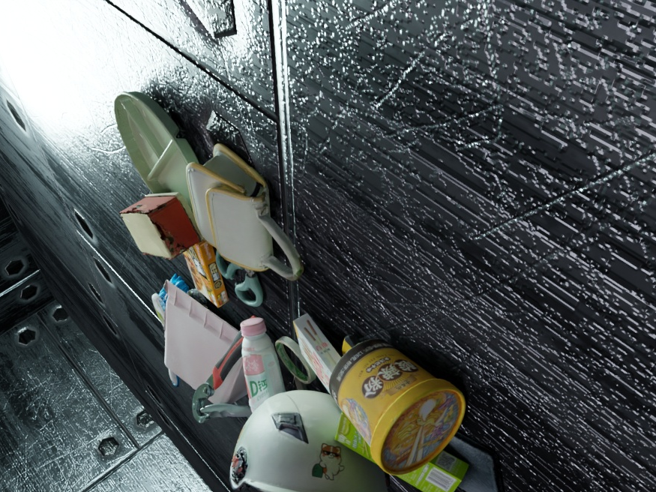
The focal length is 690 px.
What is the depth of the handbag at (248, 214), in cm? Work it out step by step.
Edges: (221, 144), (281, 276)
Physical size: about 18.9 cm
Size in the image = sqrt((281 - 221)^2 + (276 - 144)^2) = 145 px
Distance = focal length * physical size / size in the image = 690 * 18.9 / 145 = 89.9 cm
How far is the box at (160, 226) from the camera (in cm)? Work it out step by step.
Edges: (144, 197), (177, 256)
Physical size: about 10.8 cm
Size in the image = sqrt((177 - 144)^2 + (256 - 197)^2) = 68 px
Distance = focal length * physical size / size in the image = 690 * 10.8 / 68 = 109.6 cm
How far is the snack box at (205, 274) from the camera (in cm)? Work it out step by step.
Edges: (196, 244), (219, 307)
Physical size: about 11.7 cm
Size in the image = sqrt((219 - 196)^2 + (307 - 244)^2) = 67 px
Distance = focal length * physical size / size in the image = 690 * 11.7 / 67 = 120.5 cm
